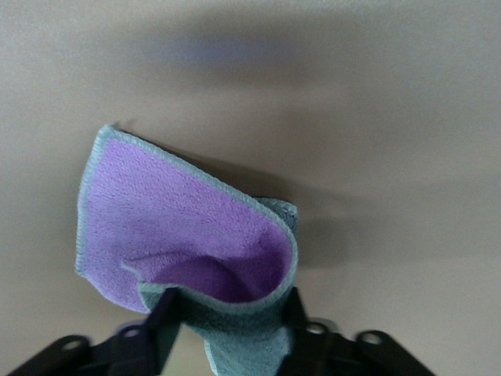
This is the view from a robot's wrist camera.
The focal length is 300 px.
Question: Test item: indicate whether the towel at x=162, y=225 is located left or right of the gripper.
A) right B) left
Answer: B)

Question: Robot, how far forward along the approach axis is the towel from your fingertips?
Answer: 1.6 cm

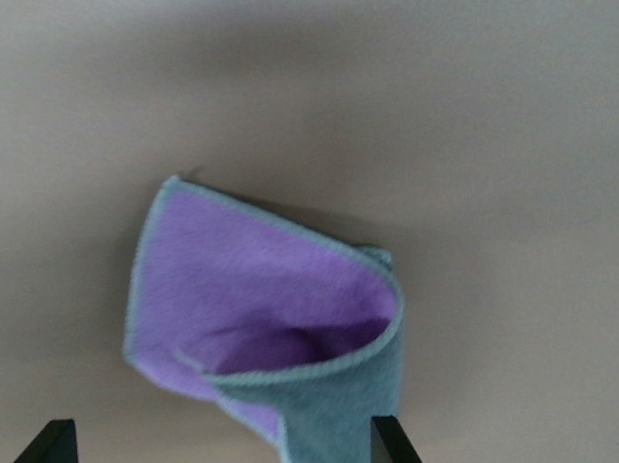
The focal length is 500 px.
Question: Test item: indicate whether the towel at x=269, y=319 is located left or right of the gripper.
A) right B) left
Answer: A)

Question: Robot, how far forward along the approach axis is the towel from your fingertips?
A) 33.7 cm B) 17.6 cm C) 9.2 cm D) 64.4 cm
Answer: C)

